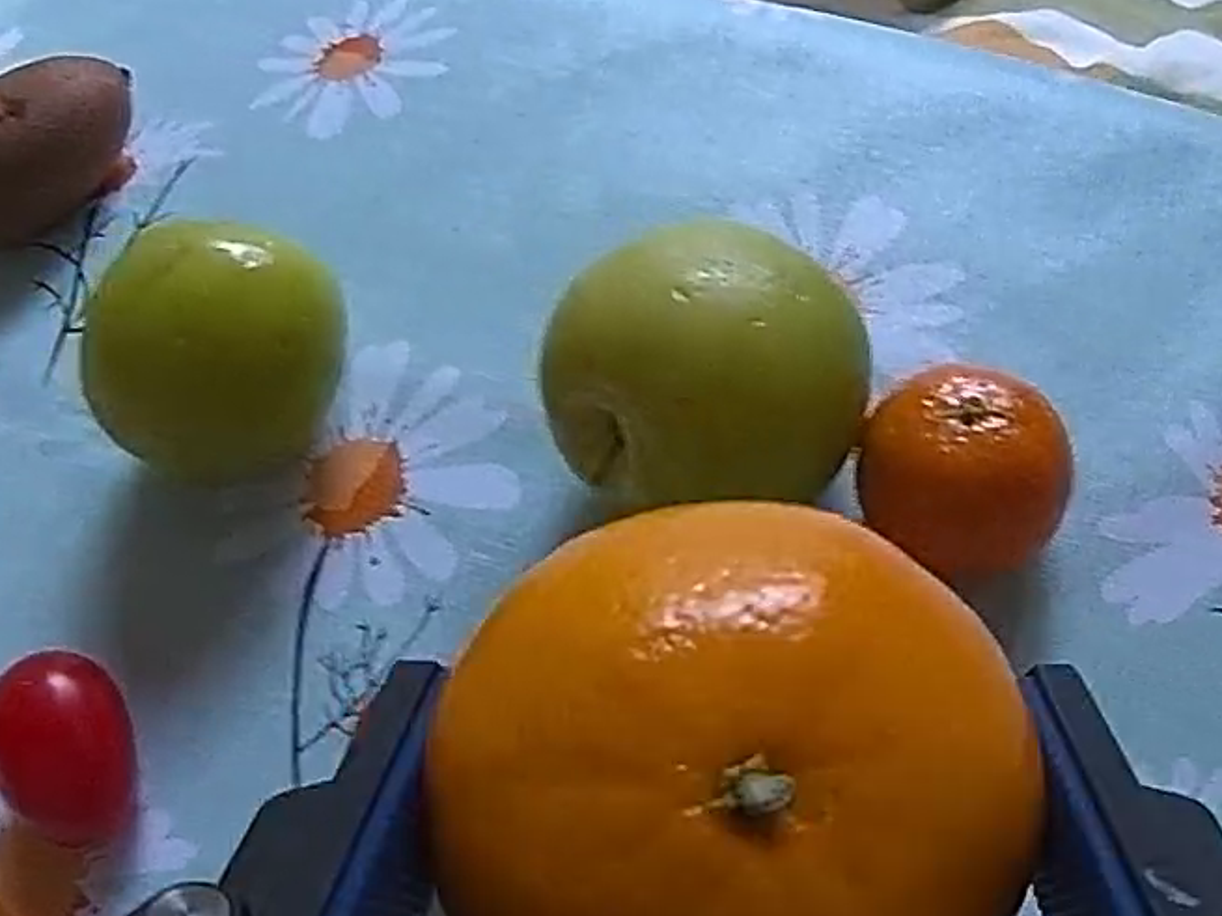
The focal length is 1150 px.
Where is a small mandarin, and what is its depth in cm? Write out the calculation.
Pixel: (963, 472)
Edge pixels: (875, 401), (1056, 532)
Span in pixels = √((1056 - 875)² + (532 - 401)²) = 223 px
Physical span ≈ 3.6 cm
Distance from the camera = focal length · physical span / span in pixels = 1150 · 3.6 / 223 = 18.6 cm
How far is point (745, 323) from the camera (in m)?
0.172
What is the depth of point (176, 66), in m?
0.289
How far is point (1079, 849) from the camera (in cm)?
8.6
